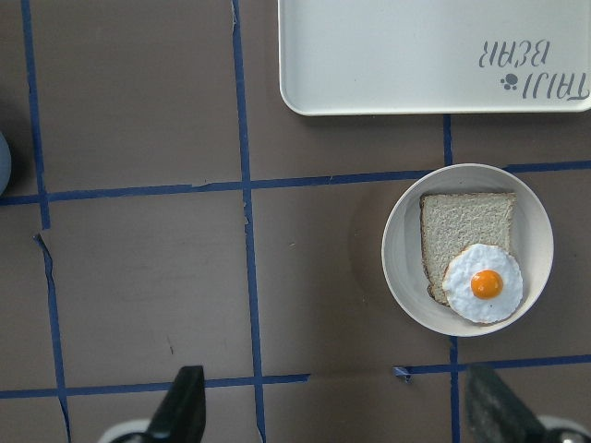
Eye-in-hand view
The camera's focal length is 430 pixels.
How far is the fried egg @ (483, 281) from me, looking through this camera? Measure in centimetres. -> 48.6 centimetres
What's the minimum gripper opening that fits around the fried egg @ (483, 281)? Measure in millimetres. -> 93 millimetres
